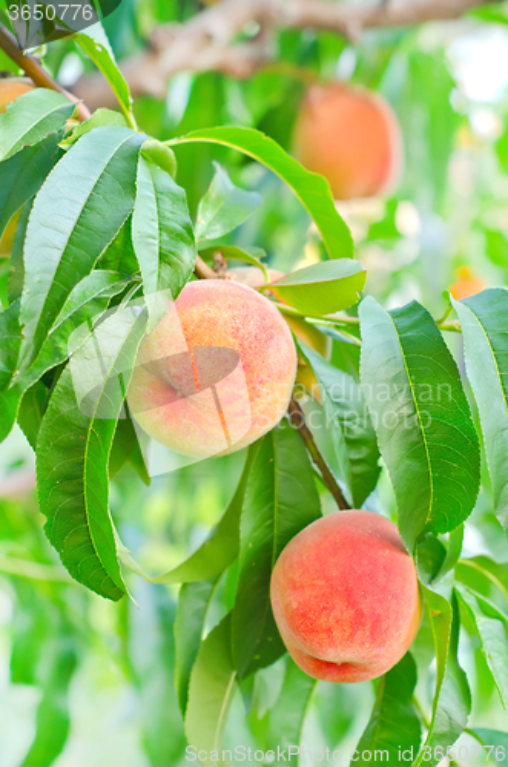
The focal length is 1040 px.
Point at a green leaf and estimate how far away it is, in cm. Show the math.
Location: (86, 453)
Edges: (74, 576), (105, 321)
Apparent size = √((105 − 74)² + (576 − 321)²) = 257 px
Physical size ≈ 9.9 cm
Depth = focal length × physical size ÷ apparent size = 1040 × 9.9 ÷ 257 = 40.1 cm
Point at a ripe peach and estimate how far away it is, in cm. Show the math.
Location: (214, 370)
Edges: (169, 447), (260, 295)
Apparent size = √((260 − 169)² + (447 − 295)²) = 177 px
Physical size ≈ 7.3 cm
Depth = focal length × physical size ÷ apparent size = 1040 × 7.3 ÷ 177 = 42.9 cm
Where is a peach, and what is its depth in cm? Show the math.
Location: (346, 597)
Edges: (344, 681), (347, 511)
Apparent size = √((347 − 344)² + (681 − 511)²) = 170 px
Physical size ≈ 7.3 cm
Depth = focal length × physical size ÷ apparent size = 1040 × 7.3 ÷ 170 = 44.7 cm
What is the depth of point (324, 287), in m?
0.455
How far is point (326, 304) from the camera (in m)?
0.460
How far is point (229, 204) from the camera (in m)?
0.542
